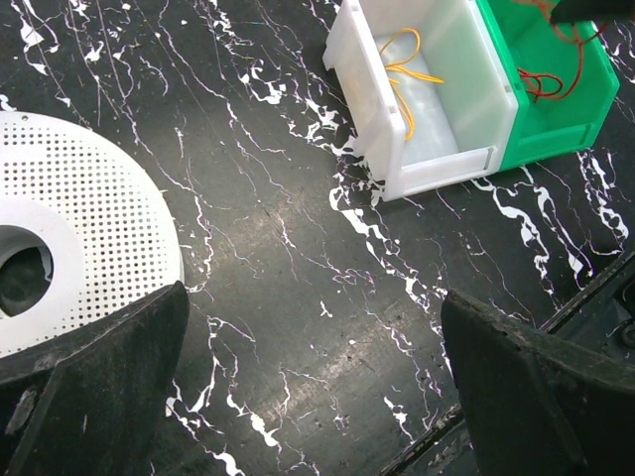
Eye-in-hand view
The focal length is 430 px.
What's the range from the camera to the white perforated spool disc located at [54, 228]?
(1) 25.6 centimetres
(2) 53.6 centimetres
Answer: 1
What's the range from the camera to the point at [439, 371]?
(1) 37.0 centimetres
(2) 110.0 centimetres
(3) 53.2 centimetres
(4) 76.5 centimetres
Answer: 1
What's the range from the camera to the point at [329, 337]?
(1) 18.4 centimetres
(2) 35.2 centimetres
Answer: 2
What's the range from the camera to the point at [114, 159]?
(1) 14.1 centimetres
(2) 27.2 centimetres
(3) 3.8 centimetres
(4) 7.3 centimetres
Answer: 2
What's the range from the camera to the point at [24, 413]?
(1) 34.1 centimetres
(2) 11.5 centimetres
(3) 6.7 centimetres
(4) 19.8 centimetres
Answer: 3
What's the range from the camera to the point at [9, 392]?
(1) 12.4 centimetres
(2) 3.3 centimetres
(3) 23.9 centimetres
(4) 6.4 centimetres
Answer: 4
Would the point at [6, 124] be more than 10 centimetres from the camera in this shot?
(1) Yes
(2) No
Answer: 1
